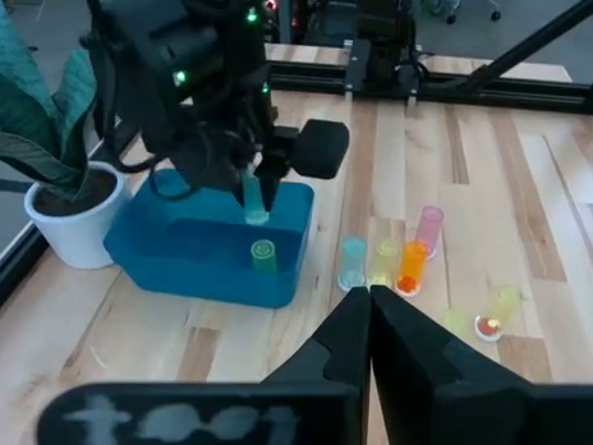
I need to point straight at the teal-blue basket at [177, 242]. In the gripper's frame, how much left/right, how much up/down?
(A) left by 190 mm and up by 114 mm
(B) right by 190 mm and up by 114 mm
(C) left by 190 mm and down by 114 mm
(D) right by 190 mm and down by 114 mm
(C) left by 190 mm and down by 114 mm
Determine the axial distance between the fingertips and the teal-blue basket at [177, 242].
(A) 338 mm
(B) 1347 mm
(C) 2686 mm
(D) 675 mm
(A) 338 mm
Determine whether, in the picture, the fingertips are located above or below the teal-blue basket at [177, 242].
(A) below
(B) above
(A) below
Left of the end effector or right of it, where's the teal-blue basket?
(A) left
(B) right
(A) left
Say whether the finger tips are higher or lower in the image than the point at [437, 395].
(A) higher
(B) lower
(A) higher
